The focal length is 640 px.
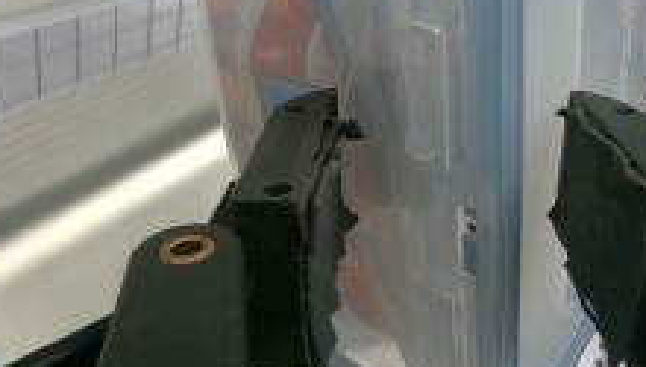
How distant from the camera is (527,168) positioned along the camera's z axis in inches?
4.11

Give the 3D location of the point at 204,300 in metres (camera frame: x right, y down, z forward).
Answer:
(-0.012, 0.011, 0.066)

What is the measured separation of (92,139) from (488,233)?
32.0 centimetres

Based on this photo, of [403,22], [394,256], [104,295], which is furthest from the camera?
[104,295]

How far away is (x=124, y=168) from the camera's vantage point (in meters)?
0.365

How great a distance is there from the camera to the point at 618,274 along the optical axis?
81mm

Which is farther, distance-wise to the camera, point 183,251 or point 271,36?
point 271,36

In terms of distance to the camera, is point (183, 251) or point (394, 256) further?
point (394, 256)

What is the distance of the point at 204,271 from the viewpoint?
7.0 centimetres

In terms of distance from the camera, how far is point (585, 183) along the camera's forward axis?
0.090 meters

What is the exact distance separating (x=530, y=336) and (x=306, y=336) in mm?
62

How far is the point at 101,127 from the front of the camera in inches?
15.02

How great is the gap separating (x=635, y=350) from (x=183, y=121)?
35.1cm

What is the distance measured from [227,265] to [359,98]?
46mm

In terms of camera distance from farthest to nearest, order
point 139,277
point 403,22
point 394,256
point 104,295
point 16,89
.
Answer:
point 16,89 → point 104,295 → point 394,256 → point 403,22 → point 139,277

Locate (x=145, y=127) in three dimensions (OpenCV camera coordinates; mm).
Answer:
(-104, -34, 390)

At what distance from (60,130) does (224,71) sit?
0.840 ft

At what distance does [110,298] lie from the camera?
311 millimetres

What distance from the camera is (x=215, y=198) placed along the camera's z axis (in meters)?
0.366

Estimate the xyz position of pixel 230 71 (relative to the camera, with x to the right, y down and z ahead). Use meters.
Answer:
(-0.021, -0.026, 0.147)

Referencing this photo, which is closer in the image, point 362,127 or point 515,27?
point 515,27

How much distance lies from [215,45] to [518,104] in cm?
8.2

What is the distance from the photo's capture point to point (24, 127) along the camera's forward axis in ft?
1.209
